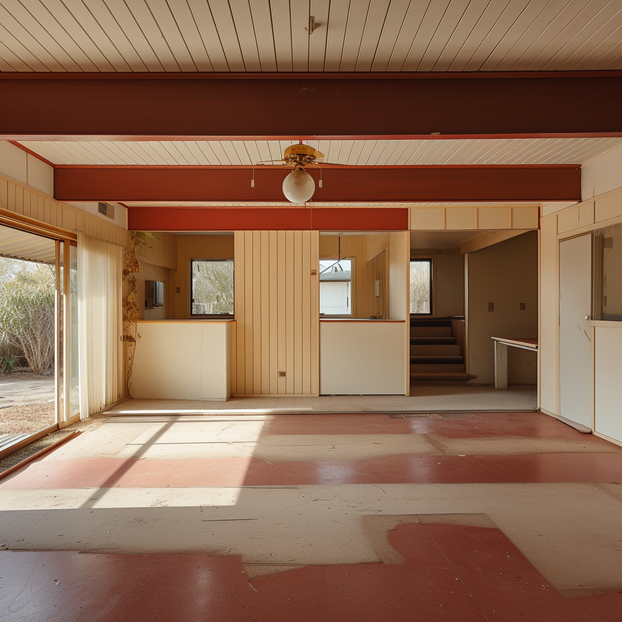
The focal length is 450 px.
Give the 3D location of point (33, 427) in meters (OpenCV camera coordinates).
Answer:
(-2.98, 1.26, 4.81)

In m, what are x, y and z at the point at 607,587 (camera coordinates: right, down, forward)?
(1.48, 1.38, 2.23)

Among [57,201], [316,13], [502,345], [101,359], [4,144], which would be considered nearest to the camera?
[316,13]

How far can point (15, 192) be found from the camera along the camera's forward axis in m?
4.09

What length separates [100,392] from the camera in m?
5.78

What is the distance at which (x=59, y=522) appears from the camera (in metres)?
2.90

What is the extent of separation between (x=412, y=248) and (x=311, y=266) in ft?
10.8

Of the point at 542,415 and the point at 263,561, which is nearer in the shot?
the point at 263,561

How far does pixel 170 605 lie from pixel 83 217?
15.0 feet

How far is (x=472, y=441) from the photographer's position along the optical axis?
15.2 feet

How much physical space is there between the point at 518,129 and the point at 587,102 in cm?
47

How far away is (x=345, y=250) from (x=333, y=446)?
6090mm

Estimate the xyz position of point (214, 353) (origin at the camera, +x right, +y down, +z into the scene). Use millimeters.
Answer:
(-1391, 615, 6434)

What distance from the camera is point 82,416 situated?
5.45 m

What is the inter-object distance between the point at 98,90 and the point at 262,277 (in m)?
4.16

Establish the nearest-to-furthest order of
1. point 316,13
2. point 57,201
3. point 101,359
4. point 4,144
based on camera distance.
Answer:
point 316,13, point 4,144, point 57,201, point 101,359

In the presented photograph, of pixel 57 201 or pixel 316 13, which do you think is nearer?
pixel 316 13

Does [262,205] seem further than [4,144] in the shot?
Yes

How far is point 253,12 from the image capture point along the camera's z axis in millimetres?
2268

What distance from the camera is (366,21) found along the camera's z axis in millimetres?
2324

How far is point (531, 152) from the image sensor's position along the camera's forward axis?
4.43 meters

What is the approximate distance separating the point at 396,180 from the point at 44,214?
3.70 meters

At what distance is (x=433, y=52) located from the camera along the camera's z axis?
261 cm
